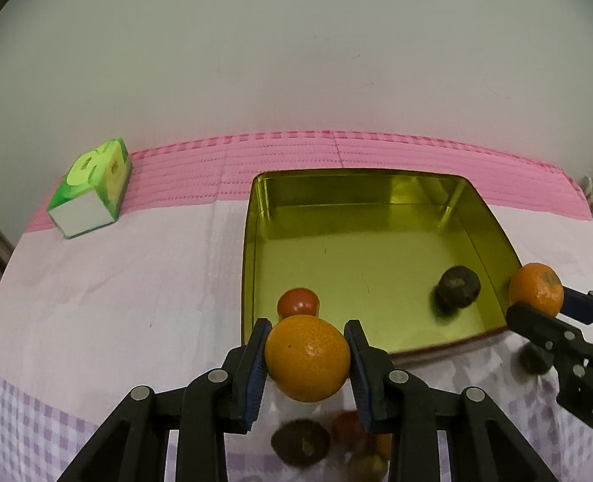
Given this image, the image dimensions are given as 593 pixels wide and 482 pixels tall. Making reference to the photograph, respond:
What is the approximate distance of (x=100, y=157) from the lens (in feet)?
0.888

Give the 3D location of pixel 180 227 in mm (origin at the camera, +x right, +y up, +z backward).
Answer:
(-127, 16, -266)

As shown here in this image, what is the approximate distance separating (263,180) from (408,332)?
0.616 ft

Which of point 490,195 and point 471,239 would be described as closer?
point 471,239

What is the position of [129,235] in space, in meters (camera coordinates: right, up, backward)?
(-0.196, 0.009, -0.262)

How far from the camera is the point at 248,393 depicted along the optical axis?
7.2 centimetres

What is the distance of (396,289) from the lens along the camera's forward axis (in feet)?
0.705

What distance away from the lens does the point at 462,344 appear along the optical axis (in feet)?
0.450

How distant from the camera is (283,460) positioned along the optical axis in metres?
0.122

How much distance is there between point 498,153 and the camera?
378 millimetres

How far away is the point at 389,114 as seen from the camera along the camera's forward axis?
0.365m

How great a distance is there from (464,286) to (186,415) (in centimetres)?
21.2

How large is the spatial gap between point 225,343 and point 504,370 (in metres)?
0.245

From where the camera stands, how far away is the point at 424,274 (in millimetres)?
224

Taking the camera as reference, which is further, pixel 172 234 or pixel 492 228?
pixel 172 234

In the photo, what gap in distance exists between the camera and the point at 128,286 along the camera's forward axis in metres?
0.219

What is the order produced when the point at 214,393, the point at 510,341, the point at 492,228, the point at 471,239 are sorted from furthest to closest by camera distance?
the point at 471,239 > the point at 492,228 > the point at 510,341 > the point at 214,393

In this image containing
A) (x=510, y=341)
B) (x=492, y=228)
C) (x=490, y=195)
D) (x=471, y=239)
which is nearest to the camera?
(x=510, y=341)

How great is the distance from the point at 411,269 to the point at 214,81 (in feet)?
1.181

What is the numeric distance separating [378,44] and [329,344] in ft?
1.268

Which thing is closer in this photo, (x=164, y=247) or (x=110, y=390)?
(x=110, y=390)

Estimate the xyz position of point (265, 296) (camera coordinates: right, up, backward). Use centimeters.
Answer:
(-2.6, -4.6, -21.5)

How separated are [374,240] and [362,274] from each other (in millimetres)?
43
